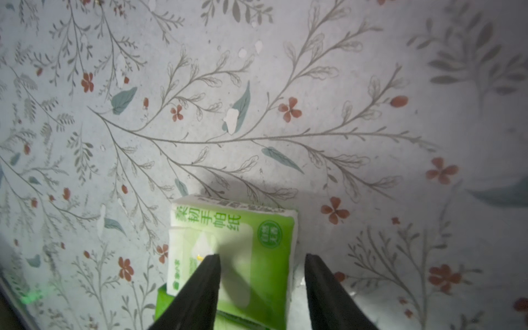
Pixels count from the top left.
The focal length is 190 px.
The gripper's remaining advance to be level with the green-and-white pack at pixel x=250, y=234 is 0.2 inches.
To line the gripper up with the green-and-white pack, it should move 0.2 inches to the left and 0.6 inches up.
